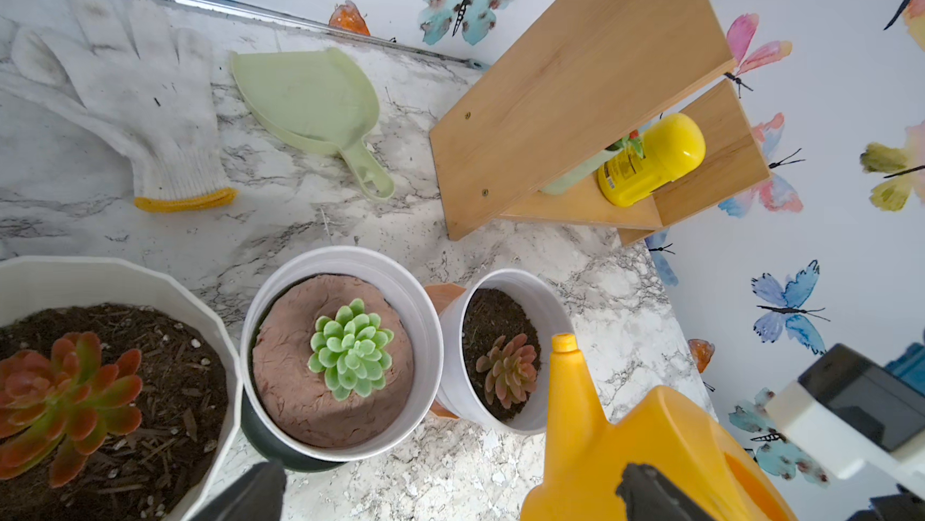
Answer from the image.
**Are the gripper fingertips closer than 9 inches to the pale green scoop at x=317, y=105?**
nope

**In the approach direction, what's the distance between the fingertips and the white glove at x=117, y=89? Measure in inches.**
10.9 inches

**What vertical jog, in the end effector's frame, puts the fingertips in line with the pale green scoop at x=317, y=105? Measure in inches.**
up: 2.6 inches

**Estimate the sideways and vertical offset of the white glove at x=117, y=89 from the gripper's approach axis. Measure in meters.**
left: 0.284 meters / up: 0.083 meters

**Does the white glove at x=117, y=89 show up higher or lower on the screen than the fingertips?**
higher

